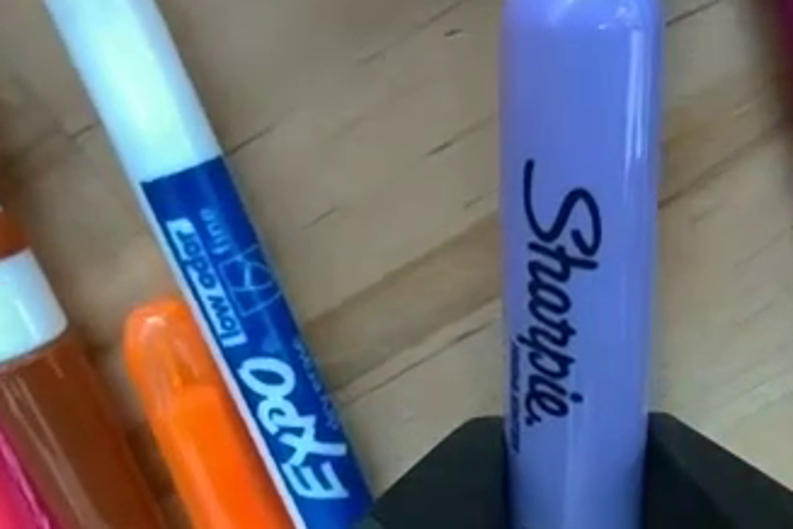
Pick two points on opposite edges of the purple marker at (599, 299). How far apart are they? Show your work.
Physical size ≈ 1.6 cm
Edge pixels: (505, 299), (653, 299)
Apparent size = 653 − 505 = 148 px
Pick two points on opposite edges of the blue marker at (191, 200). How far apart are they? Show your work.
Physical size ≈ 1.0 cm
Edge pixels: (150, 219), (231, 182)
Apparent size = √((231 − 150)² + (219 − 182)²) = 89 px
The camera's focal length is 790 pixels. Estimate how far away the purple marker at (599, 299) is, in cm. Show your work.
Depth = focal length × physical size ÷ apparent size = 790 × 1.6 ÷ 148 = 8.5 cm
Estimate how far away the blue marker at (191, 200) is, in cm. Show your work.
Depth = focal length × physical size ÷ apparent size = 790 × 1.0 ÷ 89 = 8.9 cm
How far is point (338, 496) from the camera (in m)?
0.102
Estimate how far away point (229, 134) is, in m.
0.096
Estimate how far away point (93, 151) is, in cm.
9.6
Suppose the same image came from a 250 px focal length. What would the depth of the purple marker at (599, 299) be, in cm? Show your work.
Depth = focal length × physical size ÷ apparent size = 250 × 1.6 ÷ 148 = 2.7 cm
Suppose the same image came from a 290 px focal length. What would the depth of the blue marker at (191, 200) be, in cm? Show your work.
Depth = focal length × physical size ÷ apparent size = 290 × 1.0 ÷ 89 = 3.3 cm
